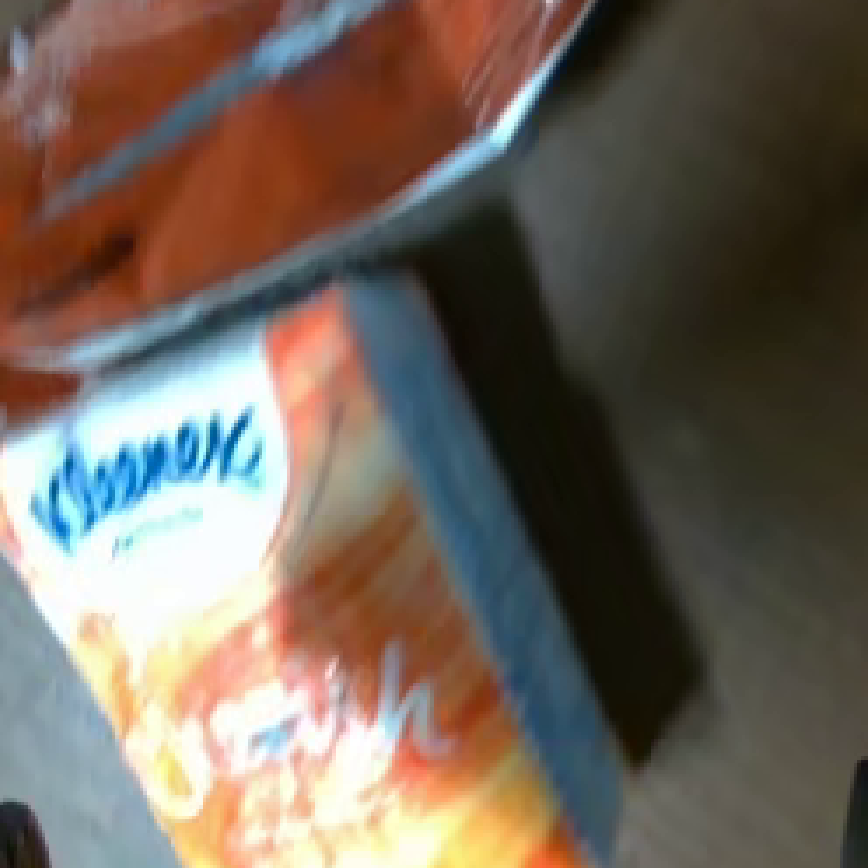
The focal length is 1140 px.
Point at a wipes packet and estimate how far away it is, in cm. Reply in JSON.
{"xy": [253, 519], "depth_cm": 11.6}
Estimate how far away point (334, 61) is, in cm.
11.1
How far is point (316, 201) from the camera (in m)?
0.113
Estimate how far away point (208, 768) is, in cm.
12.8
